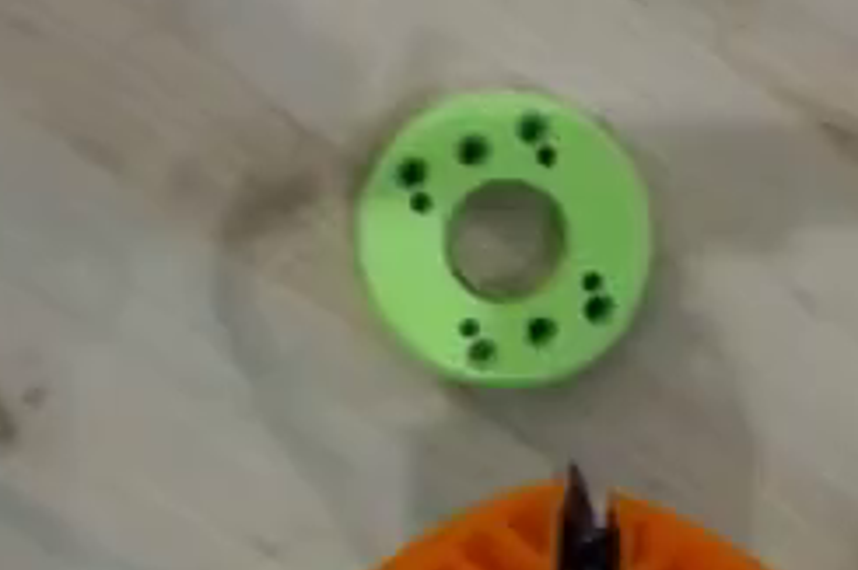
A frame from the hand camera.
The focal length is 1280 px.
How much jaw opening does the lime-green disc require?
The true width of the lime-green disc is 0.090 meters.
what is distance of the lime-green disc to the camera
The distance between the lens and the lime-green disc is 0.409 meters.
